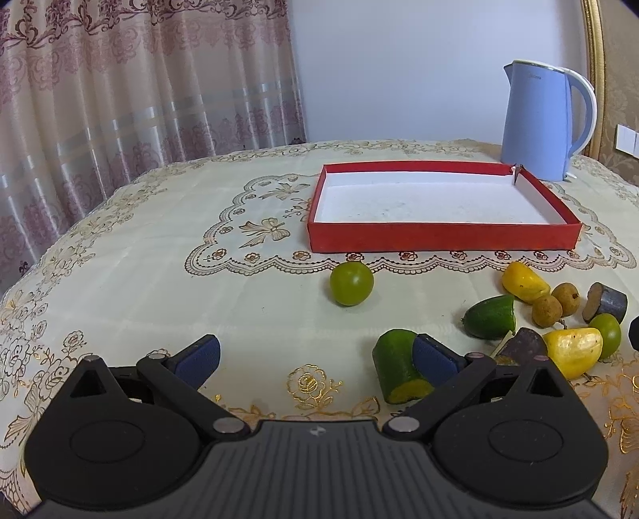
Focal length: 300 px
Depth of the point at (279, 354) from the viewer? 20.2 centimeters
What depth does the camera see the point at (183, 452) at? 4.8 centimeters
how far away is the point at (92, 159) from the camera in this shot 62.6 centimeters
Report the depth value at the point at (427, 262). 27.1 centimeters
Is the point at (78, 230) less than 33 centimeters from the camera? no
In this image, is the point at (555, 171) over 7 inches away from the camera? yes
